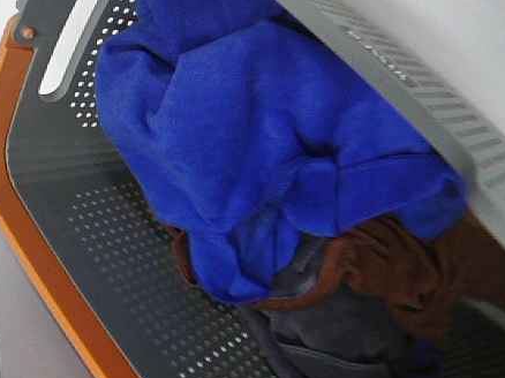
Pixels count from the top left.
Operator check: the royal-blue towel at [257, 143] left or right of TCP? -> Right
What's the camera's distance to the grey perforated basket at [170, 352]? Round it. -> 0.43 meters
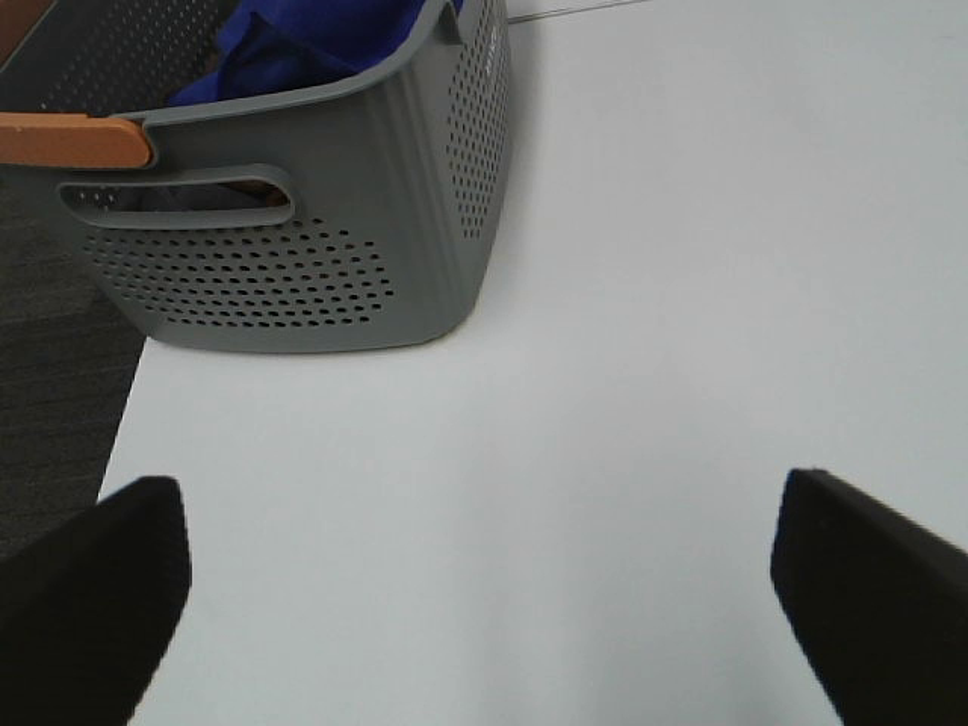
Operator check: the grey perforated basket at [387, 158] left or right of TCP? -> Left
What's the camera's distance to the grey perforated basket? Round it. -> 0.34 meters
